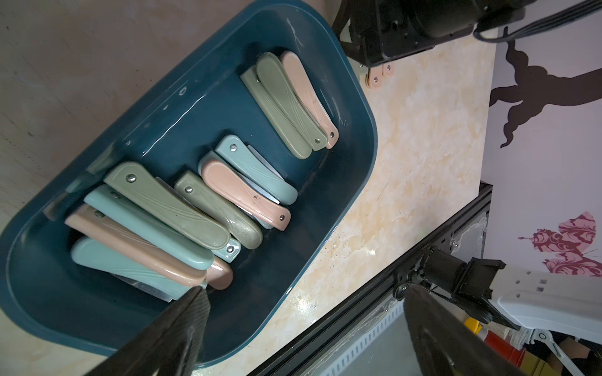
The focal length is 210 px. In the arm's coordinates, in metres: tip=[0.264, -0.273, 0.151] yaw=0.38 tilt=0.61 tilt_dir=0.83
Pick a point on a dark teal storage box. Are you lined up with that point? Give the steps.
Dark teal storage box: at (74, 306)
Where the gripper would land if lowered straight down: (233, 216)
Gap right in the image ≈ -0.101 m
Gap up in the image ≈ -0.022 m
Image right, in the arm's axes = (cos(yaw), sin(yaw)) = (cos(0.38), sin(0.38)) = (0.929, 0.371)
Image up, in the arm's axes = (-sin(yaw), cos(yaw)) = (-0.371, 0.929)
Move = gap right × image right + gap up × image up = -0.101 × (0.929, 0.371) + (-0.022) × (-0.371, 0.929) = (-0.086, -0.058) m
Target = tip + move = (0.264, -0.273) + (-0.086, -0.058) = (0.178, -0.331) m
Length of the move = √((-0.086)² + (-0.058)²) = 0.104 m
Lined up (within 0.02 m)? 0.104 ≥ 0.02, so no
